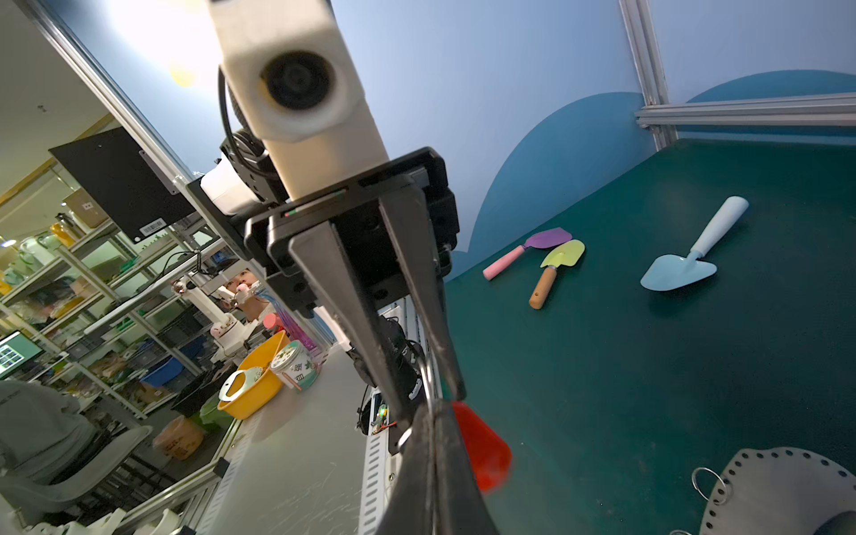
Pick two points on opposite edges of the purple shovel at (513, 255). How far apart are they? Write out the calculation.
Actual size ~ 19.9 cm
Edges: (482, 271), (565, 230)
Size in pixels = sqrt((565 - 482)**2 + (271 - 230)**2) = 93 px
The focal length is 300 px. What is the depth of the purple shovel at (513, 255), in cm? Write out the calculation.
Depth = focal length * actual size / size in pixels = 300 * 19.9 / 93 = 64.2 cm
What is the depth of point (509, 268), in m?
0.681
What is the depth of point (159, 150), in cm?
63.2
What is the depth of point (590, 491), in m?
0.300
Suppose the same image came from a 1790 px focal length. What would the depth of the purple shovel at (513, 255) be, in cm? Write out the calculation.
Depth = focal length * actual size / size in pixels = 1790 * 19.9 / 93 = 383.0 cm
